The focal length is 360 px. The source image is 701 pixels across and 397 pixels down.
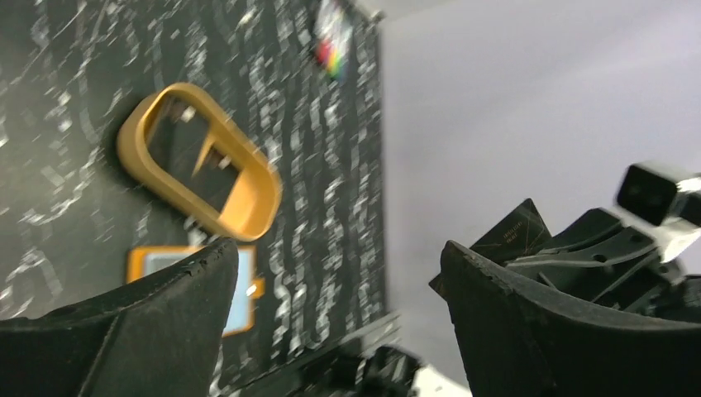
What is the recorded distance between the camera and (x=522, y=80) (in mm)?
747

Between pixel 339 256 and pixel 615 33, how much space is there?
0.67 metres

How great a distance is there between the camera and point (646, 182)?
279 millimetres

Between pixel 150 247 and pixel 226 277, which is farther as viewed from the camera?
pixel 150 247

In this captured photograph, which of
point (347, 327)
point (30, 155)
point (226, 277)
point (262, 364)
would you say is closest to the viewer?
point (226, 277)

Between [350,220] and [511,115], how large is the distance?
409 mm

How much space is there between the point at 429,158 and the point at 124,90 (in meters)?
0.65

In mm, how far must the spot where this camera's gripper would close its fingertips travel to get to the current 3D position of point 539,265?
178

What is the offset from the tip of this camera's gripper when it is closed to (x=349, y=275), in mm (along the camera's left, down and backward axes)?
(-12, 124, -542)

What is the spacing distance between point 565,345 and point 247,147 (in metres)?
0.41

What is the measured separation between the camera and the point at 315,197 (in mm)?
605

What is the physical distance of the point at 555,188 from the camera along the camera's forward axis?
0.70 m

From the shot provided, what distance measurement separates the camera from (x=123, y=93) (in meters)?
0.34

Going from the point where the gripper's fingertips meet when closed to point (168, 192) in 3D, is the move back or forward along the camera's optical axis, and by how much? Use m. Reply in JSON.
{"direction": "forward", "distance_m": 0.201}

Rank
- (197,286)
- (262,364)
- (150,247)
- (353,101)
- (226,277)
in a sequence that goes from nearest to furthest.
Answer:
1. (197,286)
2. (226,277)
3. (150,247)
4. (262,364)
5. (353,101)

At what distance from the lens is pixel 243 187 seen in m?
0.46

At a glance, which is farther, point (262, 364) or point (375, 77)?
point (375, 77)

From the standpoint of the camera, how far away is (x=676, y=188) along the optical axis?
26.1cm

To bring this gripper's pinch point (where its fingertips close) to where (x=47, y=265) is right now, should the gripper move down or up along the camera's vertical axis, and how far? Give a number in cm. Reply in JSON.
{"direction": "down", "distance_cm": 3.3}

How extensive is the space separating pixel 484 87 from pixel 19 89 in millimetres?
781

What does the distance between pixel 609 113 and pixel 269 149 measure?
2.066 feet

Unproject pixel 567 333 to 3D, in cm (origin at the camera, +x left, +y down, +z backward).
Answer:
(-4.1, 2.4, -6.5)

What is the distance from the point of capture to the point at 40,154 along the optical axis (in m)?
0.28

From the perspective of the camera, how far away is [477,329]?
0.11 metres

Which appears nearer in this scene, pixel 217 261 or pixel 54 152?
pixel 217 261

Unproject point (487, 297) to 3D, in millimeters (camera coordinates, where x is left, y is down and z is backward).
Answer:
(-41, 27, -101)

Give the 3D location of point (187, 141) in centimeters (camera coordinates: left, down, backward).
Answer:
(16.2, -6.3, -36.7)
